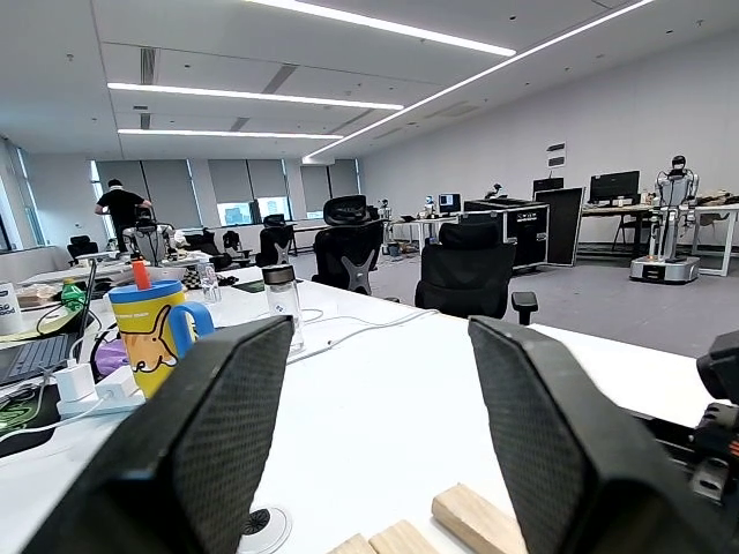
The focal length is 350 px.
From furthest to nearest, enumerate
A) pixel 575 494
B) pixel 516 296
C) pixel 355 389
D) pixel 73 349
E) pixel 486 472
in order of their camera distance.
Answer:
1. pixel 516 296
2. pixel 73 349
3. pixel 355 389
4. pixel 486 472
5. pixel 575 494

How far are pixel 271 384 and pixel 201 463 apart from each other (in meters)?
0.029

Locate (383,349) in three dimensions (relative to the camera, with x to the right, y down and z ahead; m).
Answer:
(0.015, 0.095, 0.697)

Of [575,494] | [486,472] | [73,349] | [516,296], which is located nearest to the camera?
[575,494]

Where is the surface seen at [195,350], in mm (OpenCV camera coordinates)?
(-36, 10, 70)

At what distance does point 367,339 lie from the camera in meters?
0.755

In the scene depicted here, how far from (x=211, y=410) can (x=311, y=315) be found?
0.928 metres

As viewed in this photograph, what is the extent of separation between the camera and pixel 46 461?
1.488ft

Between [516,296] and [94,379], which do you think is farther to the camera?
[516,296]

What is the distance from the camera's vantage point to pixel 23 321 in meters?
1.142

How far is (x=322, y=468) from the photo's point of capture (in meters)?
0.392

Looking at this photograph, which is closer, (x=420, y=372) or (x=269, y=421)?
(x=269, y=421)

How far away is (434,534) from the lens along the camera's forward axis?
291mm

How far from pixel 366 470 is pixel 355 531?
0.074 metres

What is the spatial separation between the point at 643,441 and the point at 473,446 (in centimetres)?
38.4

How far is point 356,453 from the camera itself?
0.410 metres

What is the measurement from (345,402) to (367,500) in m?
0.188

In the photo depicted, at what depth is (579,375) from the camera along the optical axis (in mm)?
64

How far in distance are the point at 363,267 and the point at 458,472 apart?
5.202ft

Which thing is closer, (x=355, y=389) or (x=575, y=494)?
(x=575, y=494)

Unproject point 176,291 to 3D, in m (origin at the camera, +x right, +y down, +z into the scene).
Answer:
(-0.265, -0.014, 0.463)

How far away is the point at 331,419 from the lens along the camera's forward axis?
48.0 centimetres

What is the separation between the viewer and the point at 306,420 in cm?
48.6
